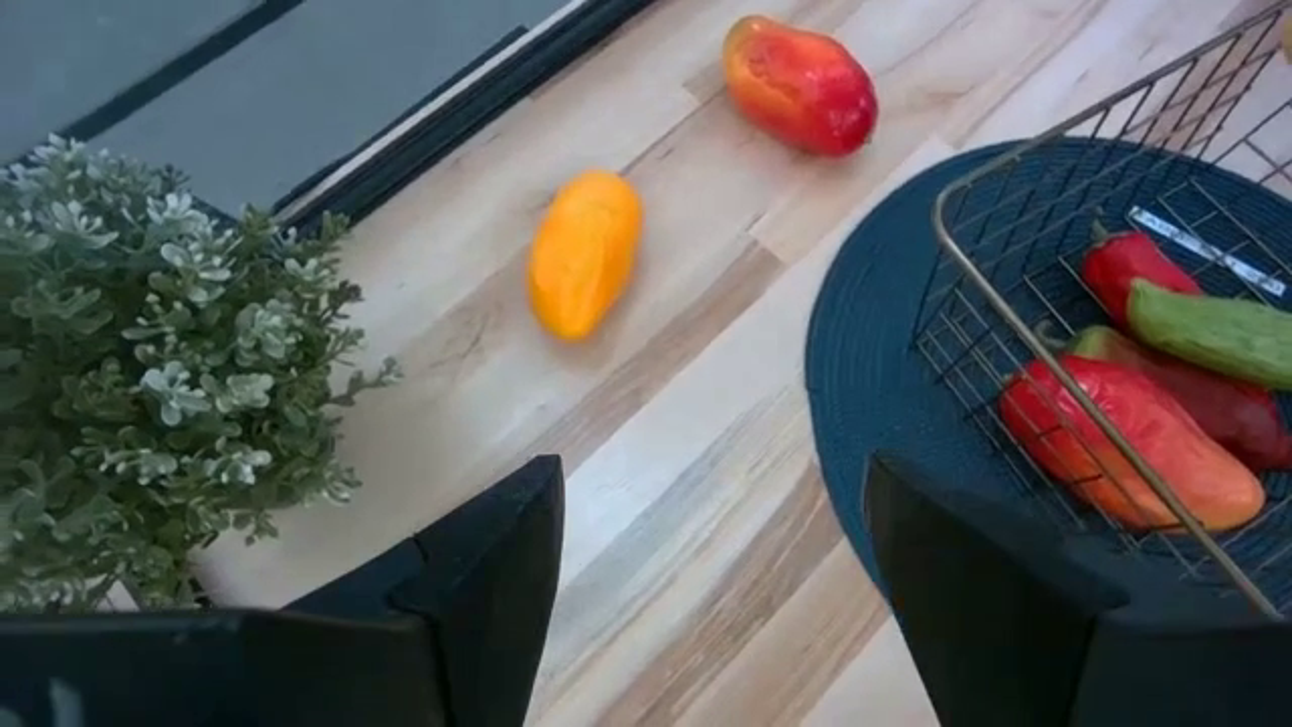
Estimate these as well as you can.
**Question:** Advising a photographer using on-camera flash on two matching objects: which risks being overexposed, the bushy potted plant at (176, 336) or the orange pepper at (590, 231)?
**Answer:** the bushy potted plant

**Question:** If the orange pepper at (590, 231) and the bushy potted plant at (176, 336) are sorted by x with reverse=False, which ends up last, the bushy potted plant at (176, 336) or the orange pepper at (590, 231)?
**Answer:** the orange pepper

**Question:** Is there more horizontal room between the bushy potted plant at (176, 336) and the right edge of the photo than between it and the left edge?
**Answer:** yes

